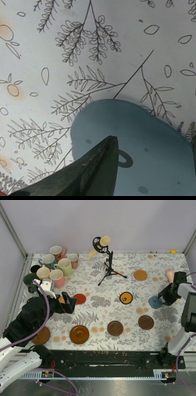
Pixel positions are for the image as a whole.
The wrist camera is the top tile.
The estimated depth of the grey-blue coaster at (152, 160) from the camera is 16.4 cm.
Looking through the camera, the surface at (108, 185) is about 12.3 cm away.
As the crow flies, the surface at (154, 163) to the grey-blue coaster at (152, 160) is 0.3 cm.
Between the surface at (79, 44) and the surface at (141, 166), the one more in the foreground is the surface at (79, 44).
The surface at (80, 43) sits 14.4 cm from the camera.
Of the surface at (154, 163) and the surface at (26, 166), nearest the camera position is the surface at (154, 163).
